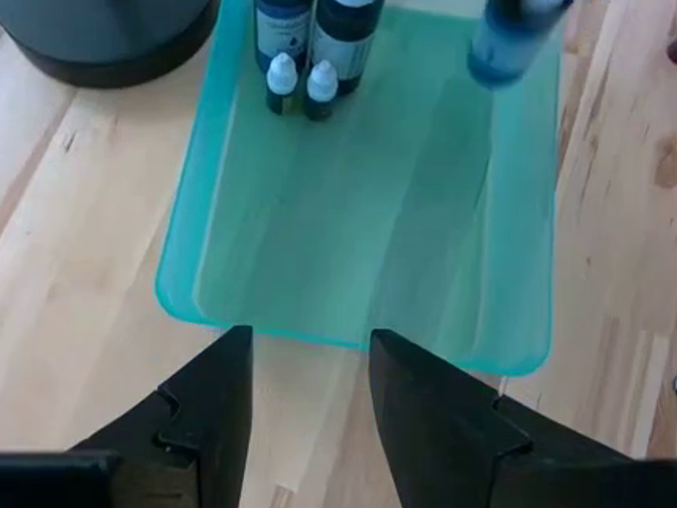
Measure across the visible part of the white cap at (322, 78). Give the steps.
Actual size: about 2.2 cm
Edge pixels: (322, 62), (322, 101)
Apparent size = 101 - 62 = 39 px
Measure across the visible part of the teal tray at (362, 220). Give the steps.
Actual size: about 23.2 cm
Edge pixels: (194, 127), (553, 187)
Apparent size = sqrt((553 - 194)^2 + (187 - 127)^2) = 364 px
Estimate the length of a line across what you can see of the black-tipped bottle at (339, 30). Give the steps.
Actual size: about 3.4 cm
Edge pixels: (315, 23), (372, 40)
Apparent size = sqrt((372 - 315)^2 + (40 - 23)^2) = 59 px
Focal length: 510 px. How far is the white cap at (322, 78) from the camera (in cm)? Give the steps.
Depth = focal length * actual size / apparent size = 510 * 2.2 / 39 = 28.8 cm
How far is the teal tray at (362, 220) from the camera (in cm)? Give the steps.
Depth = focal length * actual size / apparent size = 510 * 23.2 / 364 = 32.5 cm
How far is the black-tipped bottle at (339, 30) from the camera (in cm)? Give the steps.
Depth = focal length * actual size / apparent size = 510 * 3.4 / 59 = 29.4 cm
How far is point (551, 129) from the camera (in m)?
0.331
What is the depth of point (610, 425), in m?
0.288
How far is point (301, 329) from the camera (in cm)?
30.1
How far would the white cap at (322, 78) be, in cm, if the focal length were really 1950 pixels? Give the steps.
Depth = focal length * actual size / apparent size = 1950 * 2.2 / 39 = 110.0 cm
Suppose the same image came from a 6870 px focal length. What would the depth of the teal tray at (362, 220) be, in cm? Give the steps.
Depth = focal length * actual size / apparent size = 6870 * 23.2 / 364 = 437.9 cm
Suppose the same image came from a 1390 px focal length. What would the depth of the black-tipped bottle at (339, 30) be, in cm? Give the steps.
Depth = focal length * actual size / apparent size = 1390 * 3.4 / 59 = 80.1 cm
